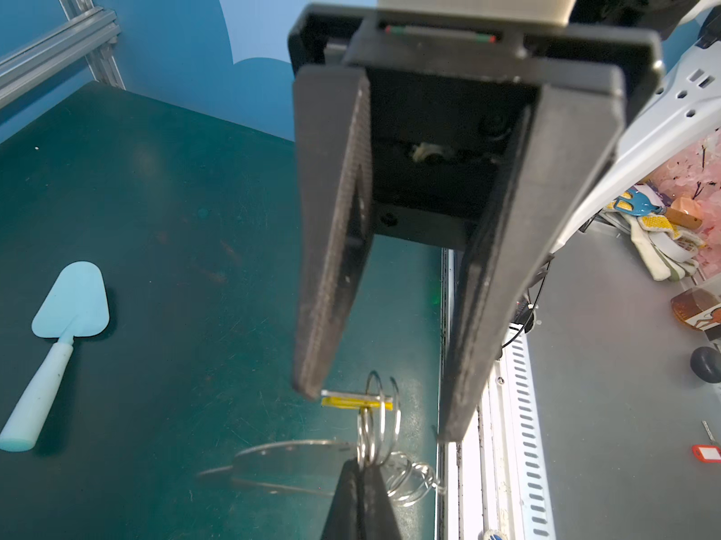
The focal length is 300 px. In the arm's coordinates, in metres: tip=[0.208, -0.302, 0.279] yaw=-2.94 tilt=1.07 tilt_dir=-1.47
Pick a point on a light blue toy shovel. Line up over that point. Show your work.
Light blue toy shovel: at (74, 310)
Spot straight below the gripper: (306, 511)
Gap right in the image ≈ -0.285 m
Gap up in the image ≈ 0.185 m
Image right, in the arm's axes = (cos(yaw), sin(yaw)) = (cos(-2.94), sin(-2.94)) = (-0.980, -0.200)
Image up, in the arm's axes = (-sin(yaw), cos(yaw)) = (0.200, -0.980)
Move = gap right × image right + gap up × image up = -0.285 × (-0.980, -0.200) + 0.185 × (0.200, -0.980) = (0.316, -0.124) m
New position = tip + move = (0.208, -0.302) + (0.316, -0.124) = (0.524, -0.426) m
Length of the move = √(0.316² + (-0.124)²) = 0.339 m
Lined up already (within 0.02 m)? 0.339 ≥ 0.02, so no
